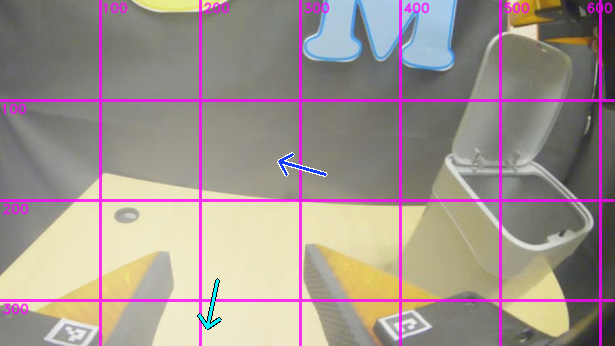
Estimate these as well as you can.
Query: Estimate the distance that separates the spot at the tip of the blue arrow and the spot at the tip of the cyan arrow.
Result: Close to 40.3 centimeters.
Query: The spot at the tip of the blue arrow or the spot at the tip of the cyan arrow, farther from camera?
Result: The farther one is the spot at the tip of the blue arrow.
